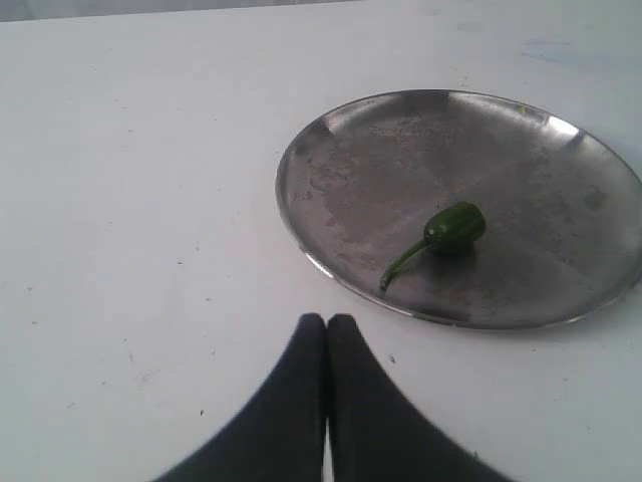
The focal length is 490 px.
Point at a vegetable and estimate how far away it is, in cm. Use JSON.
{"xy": [456, 224], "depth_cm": 30.7}
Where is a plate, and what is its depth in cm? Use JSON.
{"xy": [522, 162], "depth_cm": 38.6}
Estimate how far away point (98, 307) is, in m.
0.290
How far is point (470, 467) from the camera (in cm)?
6.1
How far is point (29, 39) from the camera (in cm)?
60.9
